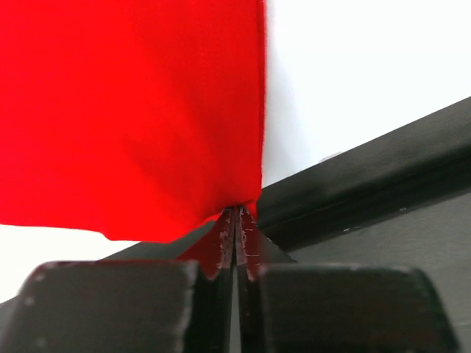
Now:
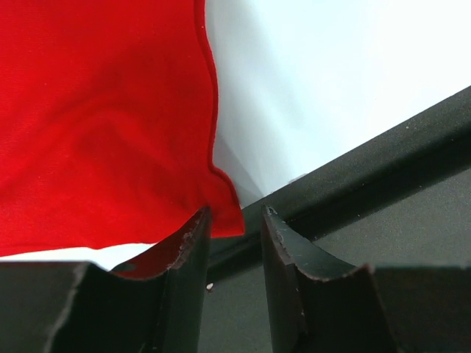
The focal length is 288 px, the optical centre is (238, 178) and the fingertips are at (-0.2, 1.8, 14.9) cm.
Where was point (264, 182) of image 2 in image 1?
[294, 156]
